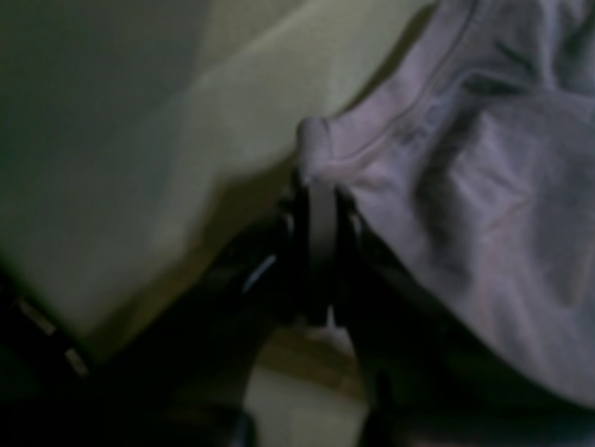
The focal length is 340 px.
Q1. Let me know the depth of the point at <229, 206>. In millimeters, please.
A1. 150

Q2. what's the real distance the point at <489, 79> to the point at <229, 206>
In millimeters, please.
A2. 160

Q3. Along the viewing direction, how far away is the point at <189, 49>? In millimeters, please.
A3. 158

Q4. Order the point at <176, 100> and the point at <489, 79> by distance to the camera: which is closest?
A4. point at <176, 100>

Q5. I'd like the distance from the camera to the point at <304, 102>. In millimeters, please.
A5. 167

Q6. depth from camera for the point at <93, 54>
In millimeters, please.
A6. 147

